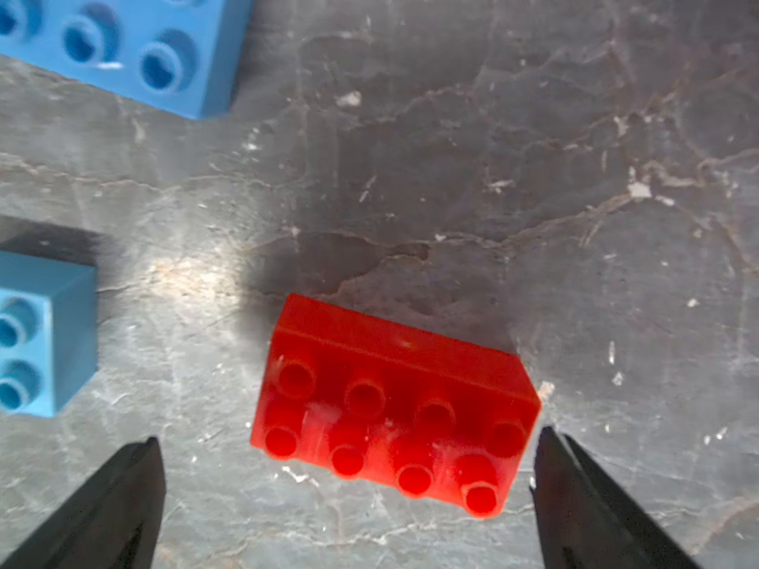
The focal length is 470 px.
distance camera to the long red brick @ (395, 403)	11 cm
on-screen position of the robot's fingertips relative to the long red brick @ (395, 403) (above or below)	below
